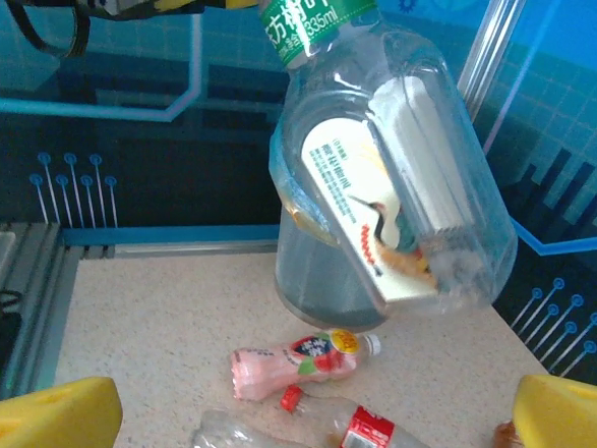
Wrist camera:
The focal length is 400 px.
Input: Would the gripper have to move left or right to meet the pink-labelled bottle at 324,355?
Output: right
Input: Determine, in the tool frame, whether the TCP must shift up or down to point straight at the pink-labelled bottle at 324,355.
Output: down
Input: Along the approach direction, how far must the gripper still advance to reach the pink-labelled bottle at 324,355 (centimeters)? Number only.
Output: 32.1
